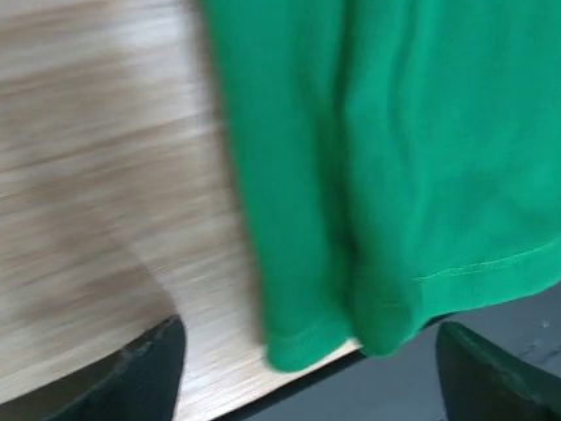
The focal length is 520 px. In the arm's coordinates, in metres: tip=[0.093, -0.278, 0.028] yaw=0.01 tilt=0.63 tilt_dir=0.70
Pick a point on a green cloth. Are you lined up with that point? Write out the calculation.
Green cloth: at (433, 107)
Spot straight below the gripper: (299, 315)
Gap right in the picture ≈ 0.046 m
Gap up in the picture ≈ 0.057 m
Picture right, in the arm's axes = (cos(yaw), sin(yaw)) = (cos(0.01), sin(0.01)) = (1.000, 0.010)
Picture up, in the arm's axes = (-sin(yaw), cos(yaw)) = (-0.010, 1.000)
Move = gap right × picture right + gap up × picture up = 0.046 × (1.000, 0.010) + 0.057 × (-0.010, 1.000) = (0.045, 0.057) m
Goal = tip + move = (0.093, -0.278) + (0.045, 0.057) = (0.138, -0.221) m
Length of the move = √(0.045² + 0.057²) = 0.073 m
Lined up (within 0.02 m)? 0.073 ≥ 0.02, so no
